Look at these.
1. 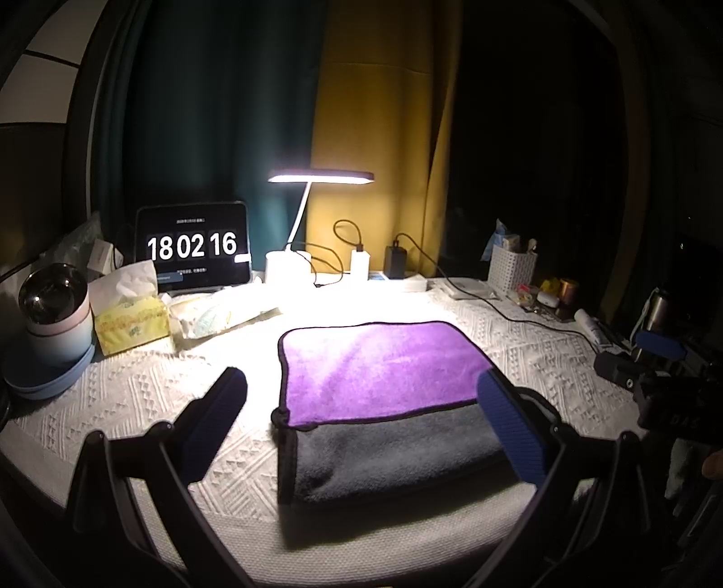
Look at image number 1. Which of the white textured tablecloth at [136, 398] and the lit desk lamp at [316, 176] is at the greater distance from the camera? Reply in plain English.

The more distant is the lit desk lamp.

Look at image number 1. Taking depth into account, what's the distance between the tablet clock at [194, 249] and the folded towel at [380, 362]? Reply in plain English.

The distance is about 40.9 centimeters.

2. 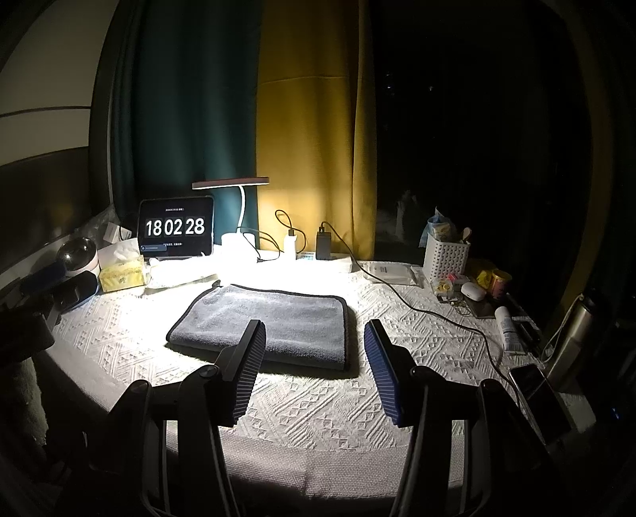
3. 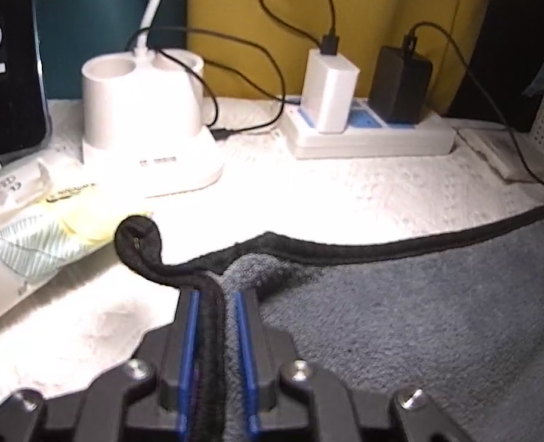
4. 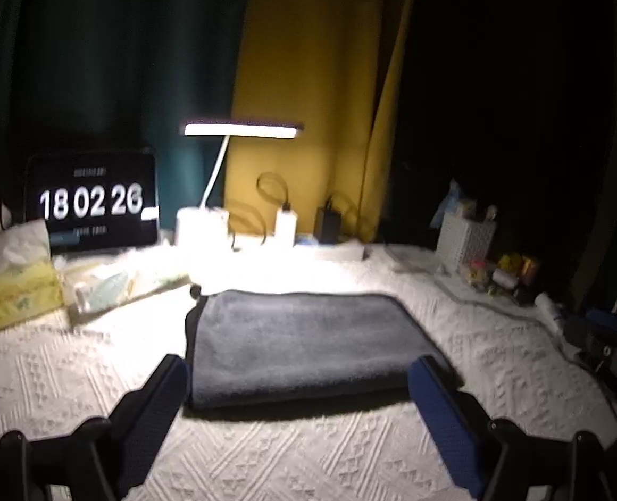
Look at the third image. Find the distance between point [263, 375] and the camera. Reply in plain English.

It's roughly 7.8 centimeters from the lens.

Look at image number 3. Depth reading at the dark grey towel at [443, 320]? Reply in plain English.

About 14.8 centimeters.

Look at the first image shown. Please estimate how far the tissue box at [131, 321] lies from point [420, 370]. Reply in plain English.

Roughly 40.5 centimeters in a straight line.

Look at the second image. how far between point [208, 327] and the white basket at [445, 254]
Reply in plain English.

Straight line: 54.1 centimeters.

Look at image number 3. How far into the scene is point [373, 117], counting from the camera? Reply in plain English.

About 33.0 centimeters.

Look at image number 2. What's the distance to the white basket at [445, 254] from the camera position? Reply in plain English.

Roughly 54.2 centimeters from the viewpoint.

